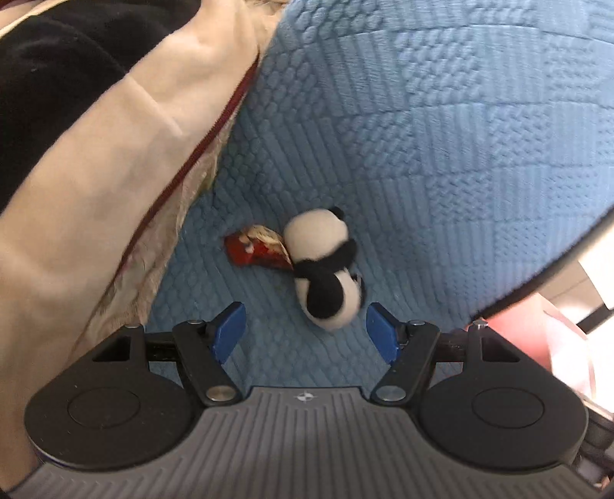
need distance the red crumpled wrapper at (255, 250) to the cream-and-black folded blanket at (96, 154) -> 16.1 centimetres
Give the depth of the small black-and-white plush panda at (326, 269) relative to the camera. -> 22.4 centimetres
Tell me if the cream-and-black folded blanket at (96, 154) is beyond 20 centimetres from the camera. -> no
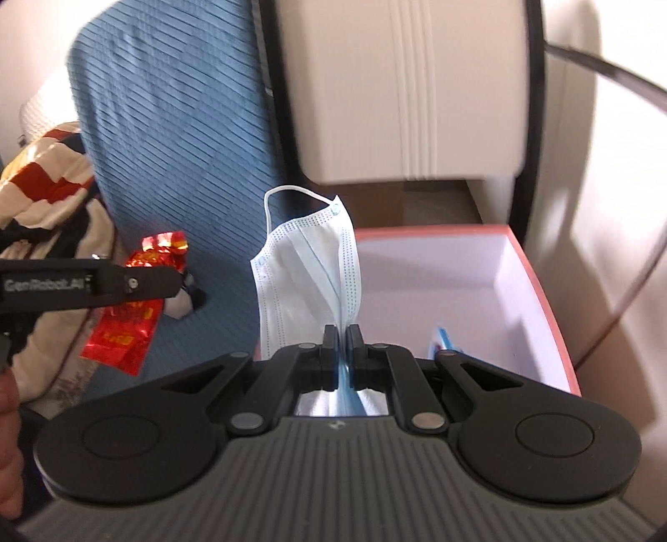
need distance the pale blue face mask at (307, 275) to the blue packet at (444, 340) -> 19.2 centimetres
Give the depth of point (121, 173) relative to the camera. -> 41.8 centimetres
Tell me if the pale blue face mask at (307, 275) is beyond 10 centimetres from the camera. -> yes
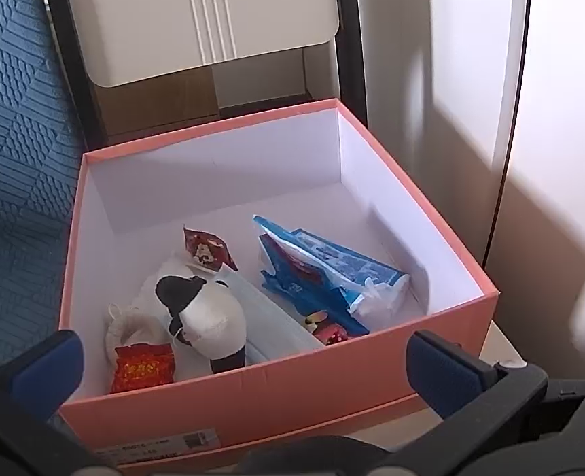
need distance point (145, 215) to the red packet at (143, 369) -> 24.8 centimetres
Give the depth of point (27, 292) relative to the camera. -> 53.7 centimetres
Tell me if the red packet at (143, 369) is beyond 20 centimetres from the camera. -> yes
